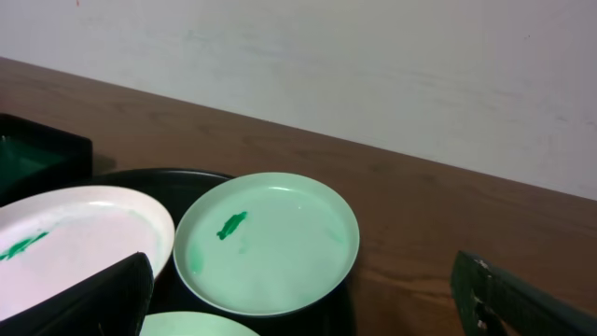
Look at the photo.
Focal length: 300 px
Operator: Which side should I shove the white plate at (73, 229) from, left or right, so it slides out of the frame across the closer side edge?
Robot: Right
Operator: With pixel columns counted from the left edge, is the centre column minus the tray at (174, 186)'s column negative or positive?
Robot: Positive
